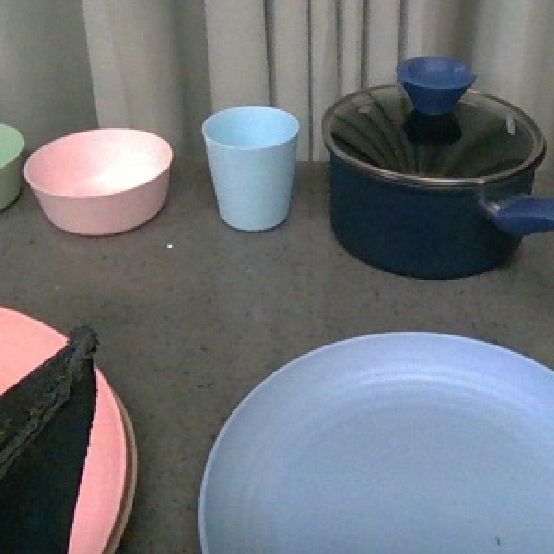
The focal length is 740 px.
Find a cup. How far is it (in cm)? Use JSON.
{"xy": [252, 167], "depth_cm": 57.0}
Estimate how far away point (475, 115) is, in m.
0.59
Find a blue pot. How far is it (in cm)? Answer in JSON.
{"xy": [428, 208], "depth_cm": 51.1}
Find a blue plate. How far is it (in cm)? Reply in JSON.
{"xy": [432, 506], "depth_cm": 37.5}
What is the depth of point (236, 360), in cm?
47.5
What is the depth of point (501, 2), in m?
0.63
